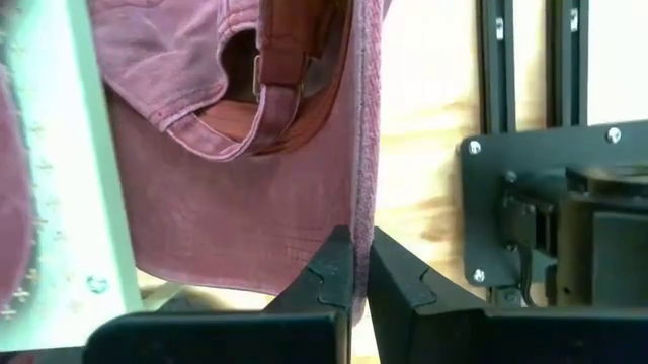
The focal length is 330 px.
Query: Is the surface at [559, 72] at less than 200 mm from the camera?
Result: no
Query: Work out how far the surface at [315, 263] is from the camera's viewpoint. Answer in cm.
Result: 7.6 cm
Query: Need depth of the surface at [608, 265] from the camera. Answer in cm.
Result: 13.3 cm
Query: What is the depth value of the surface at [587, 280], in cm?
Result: 14.0 cm
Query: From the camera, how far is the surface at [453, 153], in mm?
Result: 275 mm
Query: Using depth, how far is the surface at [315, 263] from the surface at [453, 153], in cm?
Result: 23.0 cm
